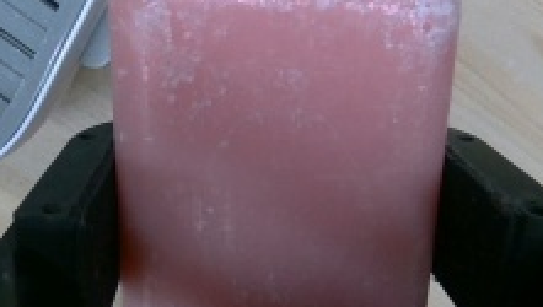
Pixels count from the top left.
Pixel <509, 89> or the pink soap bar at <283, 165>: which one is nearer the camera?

the pink soap bar at <283, 165>

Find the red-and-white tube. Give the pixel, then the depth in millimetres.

I'd need a view that shows the red-and-white tube, and this one doesn't.

